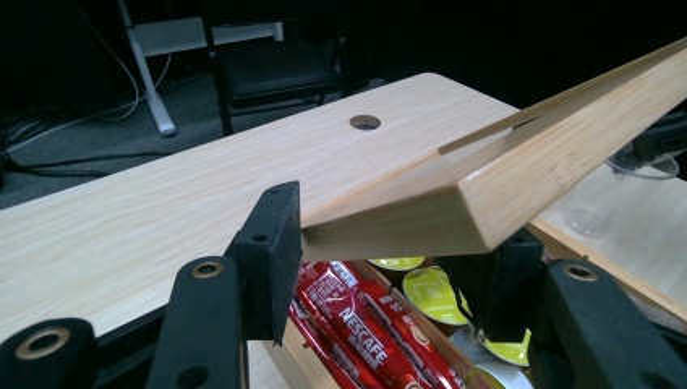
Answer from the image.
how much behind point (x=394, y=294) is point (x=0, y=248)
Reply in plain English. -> The gap is 113 mm.
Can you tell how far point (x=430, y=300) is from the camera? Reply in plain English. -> I'd estimate 234 mm.
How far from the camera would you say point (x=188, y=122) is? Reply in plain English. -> Roughly 1785 mm.
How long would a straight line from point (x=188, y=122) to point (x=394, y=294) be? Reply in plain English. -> ~1807 mm
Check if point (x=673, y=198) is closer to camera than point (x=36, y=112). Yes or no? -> Yes.
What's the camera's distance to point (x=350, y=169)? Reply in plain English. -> It's about 464 mm away.
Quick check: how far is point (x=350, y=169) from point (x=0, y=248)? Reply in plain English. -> I get 380 mm.
